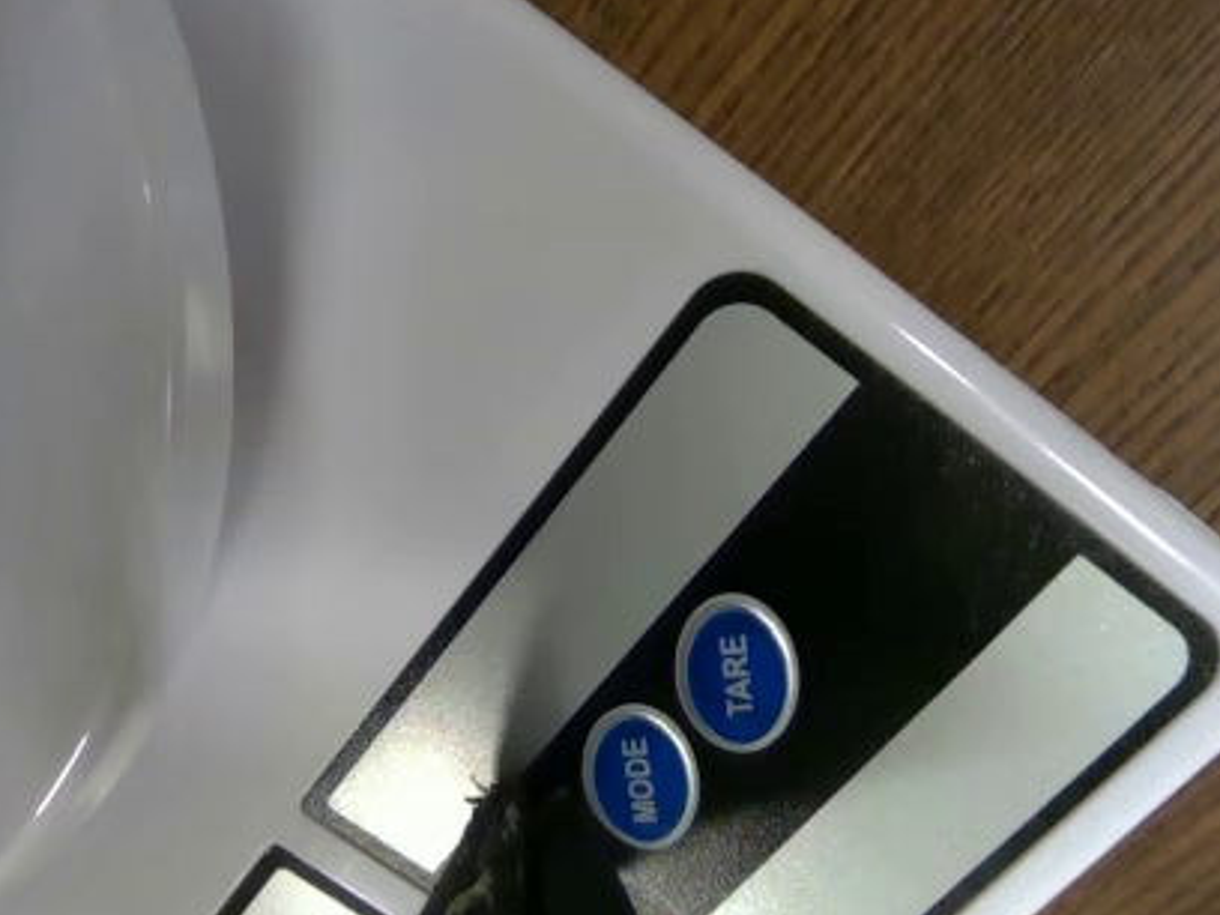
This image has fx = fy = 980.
Q: How wide should I open the fingers to get around the blue button at (740, 680)?
A: 11 mm
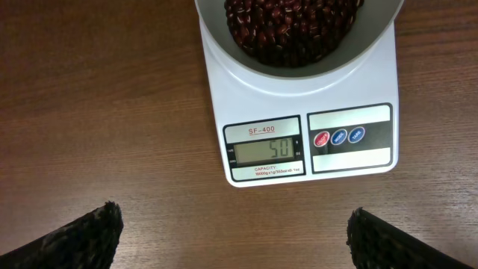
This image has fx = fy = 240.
Q: How wide should I open the fingers to get around the display at (271, 149)?
A: 17 mm
